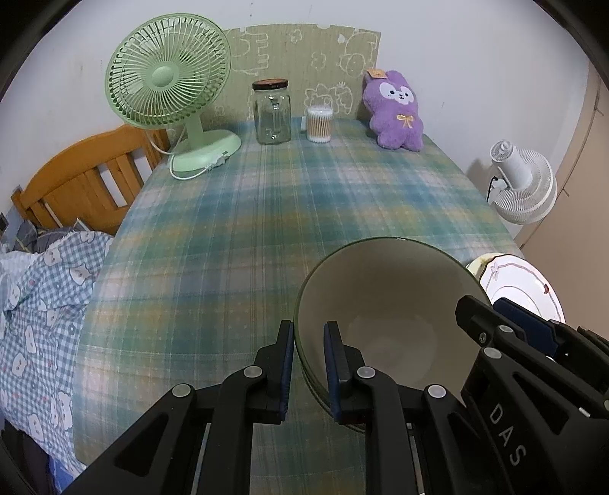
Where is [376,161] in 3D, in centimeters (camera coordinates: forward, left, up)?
(41.6, -13.6, 20.5)

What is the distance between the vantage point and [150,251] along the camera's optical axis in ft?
0.92

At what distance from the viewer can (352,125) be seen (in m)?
0.52

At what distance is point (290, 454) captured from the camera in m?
0.15

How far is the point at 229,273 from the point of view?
10.26 inches

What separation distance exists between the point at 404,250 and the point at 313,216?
0.594 ft

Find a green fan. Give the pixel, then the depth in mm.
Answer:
(171,88), 231 mm

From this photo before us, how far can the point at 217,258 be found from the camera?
0.27 metres

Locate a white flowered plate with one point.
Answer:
(525, 289)

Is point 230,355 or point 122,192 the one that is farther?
point 122,192

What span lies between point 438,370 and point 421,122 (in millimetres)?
546

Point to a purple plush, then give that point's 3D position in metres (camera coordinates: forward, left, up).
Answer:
(394, 108), at (0.404, -0.191, 0.345)

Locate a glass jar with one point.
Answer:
(271,112)

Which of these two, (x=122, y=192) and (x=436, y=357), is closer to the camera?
(x=436, y=357)

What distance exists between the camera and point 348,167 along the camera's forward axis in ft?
1.30

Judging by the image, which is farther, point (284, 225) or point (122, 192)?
point (122, 192)

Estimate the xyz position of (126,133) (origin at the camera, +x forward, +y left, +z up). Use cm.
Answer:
(41.4, 49.1, 35.9)

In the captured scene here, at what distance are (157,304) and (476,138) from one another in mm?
962

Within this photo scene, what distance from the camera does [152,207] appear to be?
1.102 ft

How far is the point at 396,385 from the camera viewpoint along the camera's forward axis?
6.7 centimetres

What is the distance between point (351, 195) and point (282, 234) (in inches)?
5.13

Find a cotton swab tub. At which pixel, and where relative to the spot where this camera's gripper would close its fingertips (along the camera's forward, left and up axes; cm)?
(319,124), offset (29.3, -2.7, 32.9)
